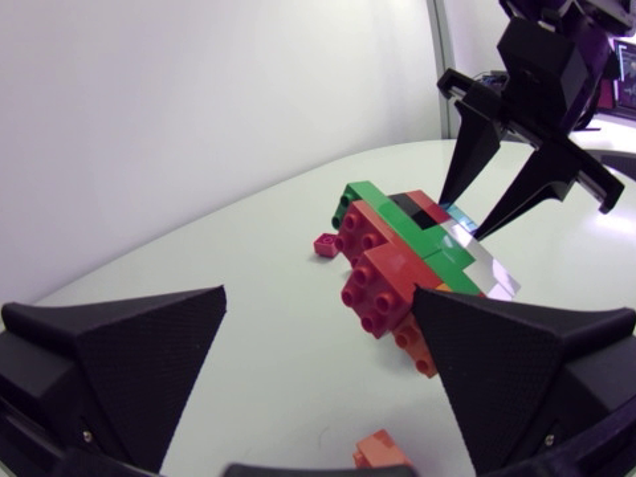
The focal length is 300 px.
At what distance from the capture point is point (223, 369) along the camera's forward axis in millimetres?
283

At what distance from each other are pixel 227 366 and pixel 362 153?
2.622 feet

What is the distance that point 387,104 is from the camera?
1.032 m

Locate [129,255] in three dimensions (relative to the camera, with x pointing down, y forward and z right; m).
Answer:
(0.043, 0.557, -0.405)

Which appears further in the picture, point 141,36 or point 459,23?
point 459,23

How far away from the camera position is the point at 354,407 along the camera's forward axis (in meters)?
0.227

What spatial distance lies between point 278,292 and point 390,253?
0.890 feet

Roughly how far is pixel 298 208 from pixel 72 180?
19.21 inches

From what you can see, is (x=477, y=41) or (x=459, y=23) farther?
(x=477, y=41)

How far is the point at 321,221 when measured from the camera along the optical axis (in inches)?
21.58

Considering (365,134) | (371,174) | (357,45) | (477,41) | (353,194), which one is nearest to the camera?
(353,194)

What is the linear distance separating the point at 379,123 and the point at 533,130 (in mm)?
953

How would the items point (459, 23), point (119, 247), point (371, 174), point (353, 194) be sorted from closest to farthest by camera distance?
point (353, 194) < point (119, 247) < point (371, 174) < point (459, 23)

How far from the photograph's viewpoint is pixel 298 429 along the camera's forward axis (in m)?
0.214

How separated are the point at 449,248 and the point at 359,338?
0.577 feet

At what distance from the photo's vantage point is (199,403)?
0.245 meters

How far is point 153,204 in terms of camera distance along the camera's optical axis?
0.594 metres

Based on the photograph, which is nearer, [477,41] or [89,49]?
[89,49]

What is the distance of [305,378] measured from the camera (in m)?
0.262

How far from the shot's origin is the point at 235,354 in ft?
0.982

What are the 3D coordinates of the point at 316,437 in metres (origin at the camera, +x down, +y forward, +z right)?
(0.162, 0.206, -0.001)

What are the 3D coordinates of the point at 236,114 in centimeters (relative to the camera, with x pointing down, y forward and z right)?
(-29.7, 66.6, -19.8)

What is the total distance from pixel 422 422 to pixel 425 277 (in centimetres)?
15.2
